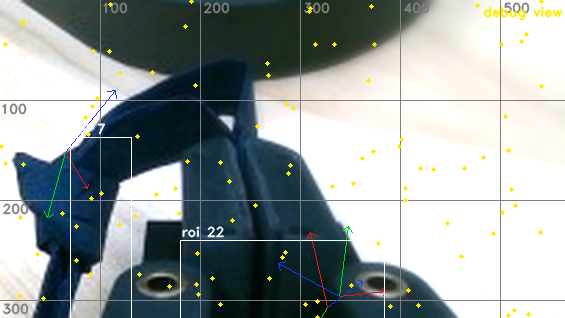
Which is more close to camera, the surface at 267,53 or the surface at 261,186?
It's the surface at 261,186.
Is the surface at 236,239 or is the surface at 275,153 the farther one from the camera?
It's the surface at 275,153.
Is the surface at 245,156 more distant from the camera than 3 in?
Yes.
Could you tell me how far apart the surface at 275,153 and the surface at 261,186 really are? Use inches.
Roughly 0.5 in.
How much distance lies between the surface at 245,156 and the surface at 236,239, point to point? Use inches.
Estimated: 1.2 in.
